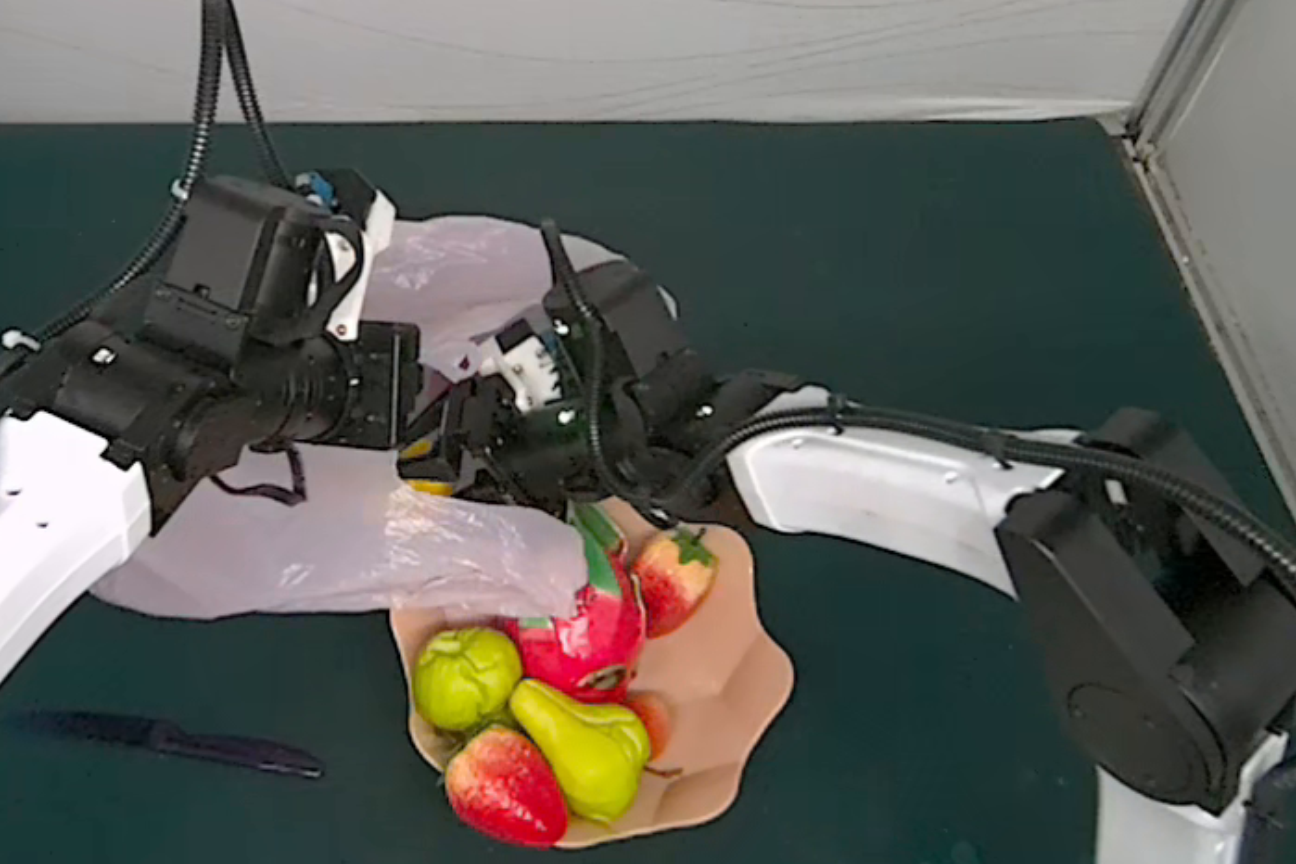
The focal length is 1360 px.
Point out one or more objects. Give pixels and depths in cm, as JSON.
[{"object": "dark blue knife", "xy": [273, 757], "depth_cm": 87.2}]
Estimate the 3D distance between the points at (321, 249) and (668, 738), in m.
0.433
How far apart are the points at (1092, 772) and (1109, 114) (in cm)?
88.2
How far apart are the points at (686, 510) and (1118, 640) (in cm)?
23.8
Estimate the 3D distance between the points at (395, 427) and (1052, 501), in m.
0.311
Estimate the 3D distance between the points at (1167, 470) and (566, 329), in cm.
31.1
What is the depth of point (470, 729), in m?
0.811
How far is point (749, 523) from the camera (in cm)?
70.3
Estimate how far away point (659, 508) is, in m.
0.720
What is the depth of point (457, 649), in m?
0.833
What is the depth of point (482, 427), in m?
0.810
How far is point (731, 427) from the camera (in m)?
0.704
